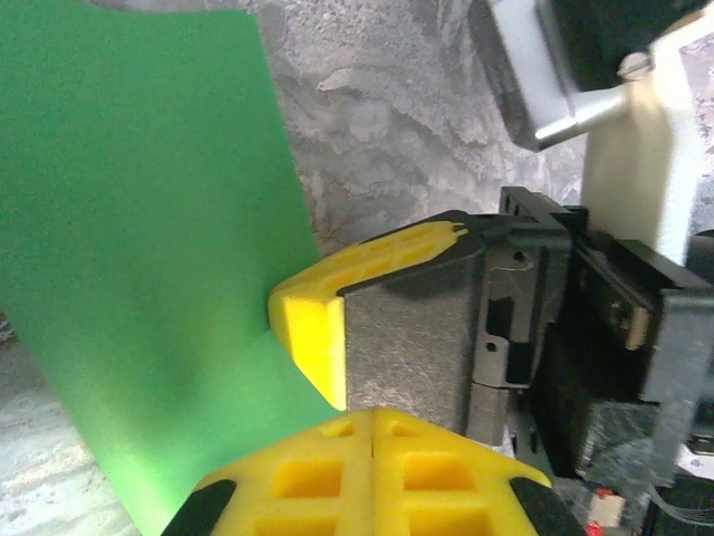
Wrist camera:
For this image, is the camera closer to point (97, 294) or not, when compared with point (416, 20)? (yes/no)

Yes.

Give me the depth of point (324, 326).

11.6 cm.

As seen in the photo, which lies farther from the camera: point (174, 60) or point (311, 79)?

Point (311, 79).

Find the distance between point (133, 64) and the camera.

10.7 cm.

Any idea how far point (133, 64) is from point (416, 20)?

12.3 cm.

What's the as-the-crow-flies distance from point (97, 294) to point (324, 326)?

5.7 cm.

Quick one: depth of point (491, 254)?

10.8 cm.

